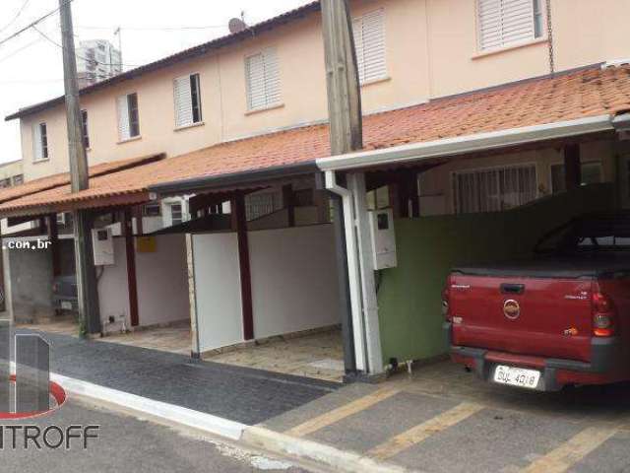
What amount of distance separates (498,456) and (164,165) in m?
10.9

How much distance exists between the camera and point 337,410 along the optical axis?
709cm

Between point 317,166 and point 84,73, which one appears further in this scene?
point 84,73

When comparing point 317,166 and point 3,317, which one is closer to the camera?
point 317,166

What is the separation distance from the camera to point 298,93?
47.7 feet

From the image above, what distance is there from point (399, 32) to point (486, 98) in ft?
9.66

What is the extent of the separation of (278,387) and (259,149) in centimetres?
514

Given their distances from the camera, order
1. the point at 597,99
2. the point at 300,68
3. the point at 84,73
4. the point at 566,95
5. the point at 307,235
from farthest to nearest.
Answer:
the point at 84,73, the point at 300,68, the point at 307,235, the point at 566,95, the point at 597,99

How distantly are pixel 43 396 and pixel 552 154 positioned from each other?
864 cm

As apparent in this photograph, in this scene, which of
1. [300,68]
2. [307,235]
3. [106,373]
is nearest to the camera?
[106,373]

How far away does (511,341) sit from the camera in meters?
6.39

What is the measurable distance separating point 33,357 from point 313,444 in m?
7.38

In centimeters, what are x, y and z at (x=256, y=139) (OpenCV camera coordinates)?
(-124, -205, 1482)

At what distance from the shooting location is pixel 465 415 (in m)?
6.58

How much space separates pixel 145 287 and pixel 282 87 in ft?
16.6

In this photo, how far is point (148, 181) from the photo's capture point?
38.3 feet

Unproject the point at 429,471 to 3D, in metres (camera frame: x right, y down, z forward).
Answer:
(0.87, 1.78, 5.32)

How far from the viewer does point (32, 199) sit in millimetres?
14570

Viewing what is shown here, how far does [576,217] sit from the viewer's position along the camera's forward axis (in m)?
8.41

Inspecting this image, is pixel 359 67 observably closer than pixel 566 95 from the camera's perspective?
No

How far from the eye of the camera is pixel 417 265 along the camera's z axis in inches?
337

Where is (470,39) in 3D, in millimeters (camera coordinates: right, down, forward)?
(2580, -3268, 11656)

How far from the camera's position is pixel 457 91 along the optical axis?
38.8 feet
